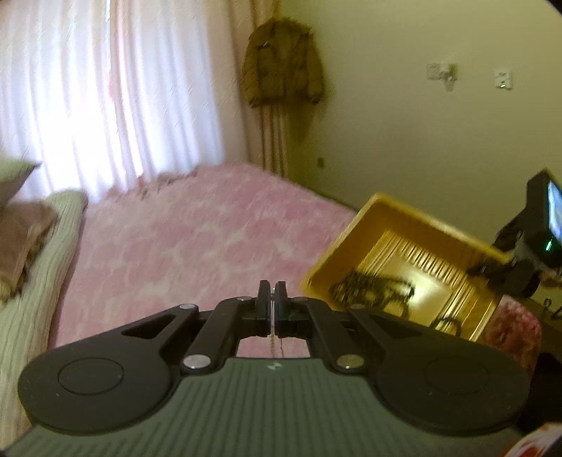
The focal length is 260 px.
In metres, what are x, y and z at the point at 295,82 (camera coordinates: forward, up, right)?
(1.703, 1.012, 0.155)

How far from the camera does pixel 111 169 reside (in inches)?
60.37

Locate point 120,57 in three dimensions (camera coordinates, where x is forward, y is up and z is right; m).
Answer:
(1.264, 1.092, -1.021)

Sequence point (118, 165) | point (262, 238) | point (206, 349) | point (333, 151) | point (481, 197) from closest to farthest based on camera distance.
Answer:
point (206, 349) < point (262, 238) < point (481, 197) < point (118, 165) < point (333, 151)

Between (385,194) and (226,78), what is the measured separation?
139.2cm

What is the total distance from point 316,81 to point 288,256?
1598 millimetres

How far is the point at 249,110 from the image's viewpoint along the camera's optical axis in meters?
1.890

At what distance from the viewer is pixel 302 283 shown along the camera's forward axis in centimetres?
39.9

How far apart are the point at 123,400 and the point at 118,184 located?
189.4 centimetres

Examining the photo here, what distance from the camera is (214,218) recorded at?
0.821 metres

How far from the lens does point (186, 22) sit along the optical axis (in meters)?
1.396

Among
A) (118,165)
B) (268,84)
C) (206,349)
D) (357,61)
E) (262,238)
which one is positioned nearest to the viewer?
(206,349)

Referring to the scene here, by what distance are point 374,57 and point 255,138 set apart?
3.602 ft

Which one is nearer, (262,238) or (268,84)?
(262,238)

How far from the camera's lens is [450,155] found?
3.606 feet

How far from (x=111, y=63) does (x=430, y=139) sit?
201.3cm

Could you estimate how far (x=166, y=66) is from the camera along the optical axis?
146.7cm

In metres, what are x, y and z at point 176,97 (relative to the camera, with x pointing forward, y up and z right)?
(1.590, 0.864, -0.681)

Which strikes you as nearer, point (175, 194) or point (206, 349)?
point (206, 349)

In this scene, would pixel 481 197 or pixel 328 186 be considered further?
pixel 328 186

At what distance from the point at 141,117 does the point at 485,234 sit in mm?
2184

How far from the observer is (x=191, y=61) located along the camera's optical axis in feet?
5.058

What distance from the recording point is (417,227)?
0.375 metres
